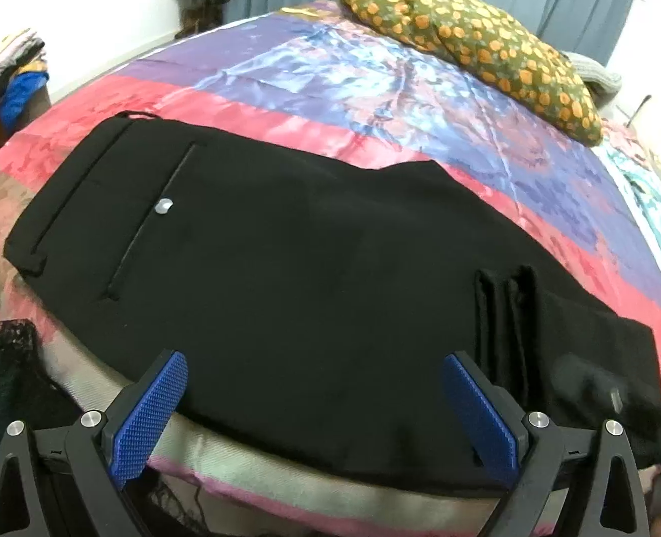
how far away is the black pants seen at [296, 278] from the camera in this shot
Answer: ~17.8 cm
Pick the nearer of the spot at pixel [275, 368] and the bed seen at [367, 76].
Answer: the spot at pixel [275, 368]
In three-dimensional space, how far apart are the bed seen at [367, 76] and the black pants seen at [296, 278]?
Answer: ~45.8 cm
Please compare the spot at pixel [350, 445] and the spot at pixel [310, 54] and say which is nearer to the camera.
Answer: the spot at pixel [350, 445]
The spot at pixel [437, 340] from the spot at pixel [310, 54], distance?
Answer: ~55.7 cm
